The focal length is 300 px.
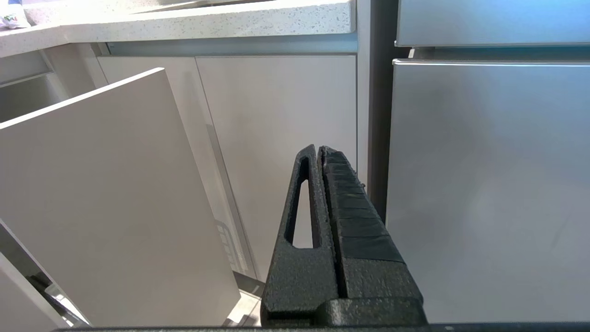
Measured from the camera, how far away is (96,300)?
1.537ft

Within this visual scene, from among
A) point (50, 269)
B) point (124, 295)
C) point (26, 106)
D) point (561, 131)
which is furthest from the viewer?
point (26, 106)

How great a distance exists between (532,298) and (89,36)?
0.915m

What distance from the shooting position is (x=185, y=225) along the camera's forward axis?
62.2 centimetres

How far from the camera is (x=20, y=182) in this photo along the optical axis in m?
0.357

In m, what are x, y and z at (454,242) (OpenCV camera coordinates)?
(0.224, 0.102, 0.401)

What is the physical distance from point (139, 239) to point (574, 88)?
0.626m

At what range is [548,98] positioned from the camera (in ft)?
0.879

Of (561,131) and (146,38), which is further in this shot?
(146,38)

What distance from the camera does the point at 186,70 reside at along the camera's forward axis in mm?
571

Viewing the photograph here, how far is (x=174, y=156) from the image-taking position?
22.13 inches

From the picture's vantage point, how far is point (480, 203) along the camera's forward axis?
13.95 inches

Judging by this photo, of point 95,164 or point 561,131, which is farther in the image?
point 95,164

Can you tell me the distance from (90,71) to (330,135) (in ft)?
2.023

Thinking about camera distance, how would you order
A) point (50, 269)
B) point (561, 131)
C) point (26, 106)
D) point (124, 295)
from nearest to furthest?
point (561, 131) < point (50, 269) < point (124, 295) < point (26, 106)

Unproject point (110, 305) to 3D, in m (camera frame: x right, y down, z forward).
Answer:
(-0.312, 0.233, 0.495)

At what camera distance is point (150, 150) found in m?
0.515

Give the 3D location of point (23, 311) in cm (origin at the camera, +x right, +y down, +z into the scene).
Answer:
(-65.1, 34.4, 70.0)

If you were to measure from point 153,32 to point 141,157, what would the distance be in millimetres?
235

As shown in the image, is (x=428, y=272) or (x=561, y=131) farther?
(x=428, y=272)

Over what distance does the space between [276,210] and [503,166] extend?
46.2 centimetres

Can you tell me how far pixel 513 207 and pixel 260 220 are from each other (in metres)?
0.528

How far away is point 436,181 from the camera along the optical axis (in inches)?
14.63
